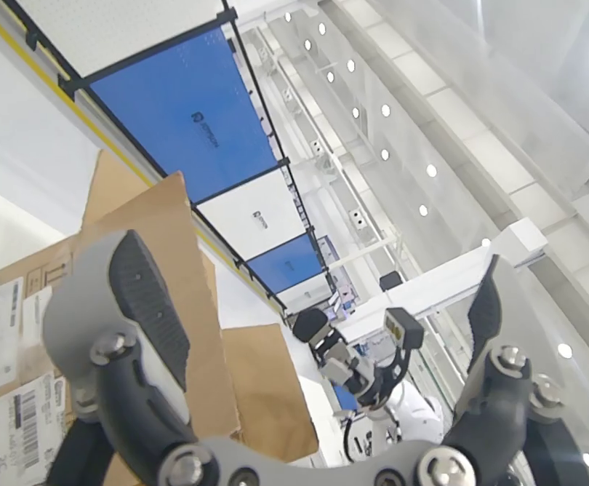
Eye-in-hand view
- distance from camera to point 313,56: 7.208 meters.
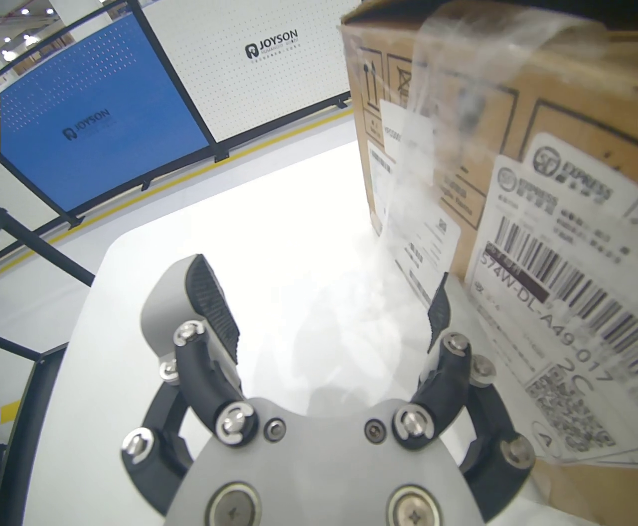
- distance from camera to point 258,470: 0.049 meters.
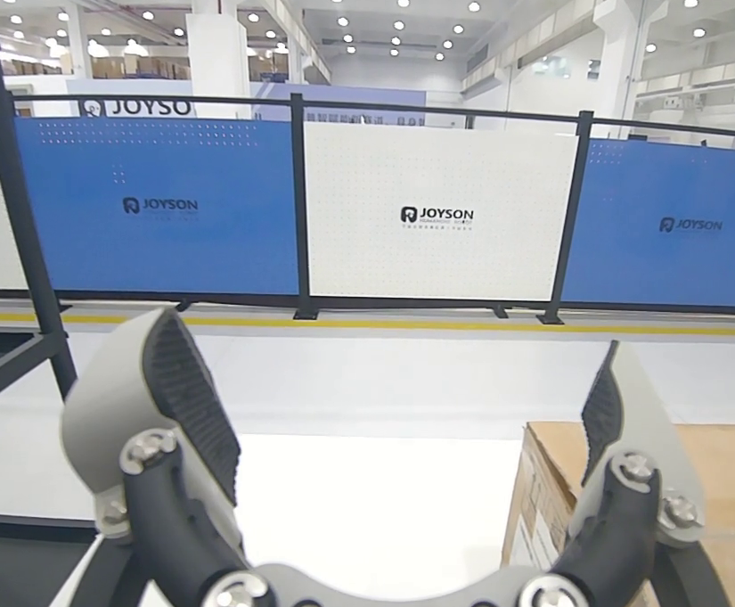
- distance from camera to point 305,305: 2.511 meters.
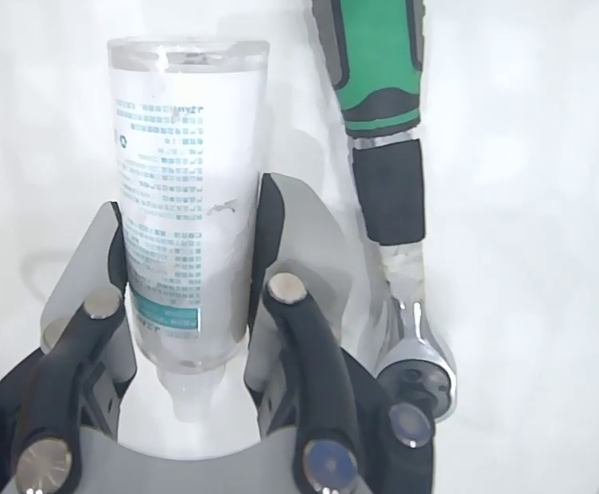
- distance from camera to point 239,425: 0.215 meters.
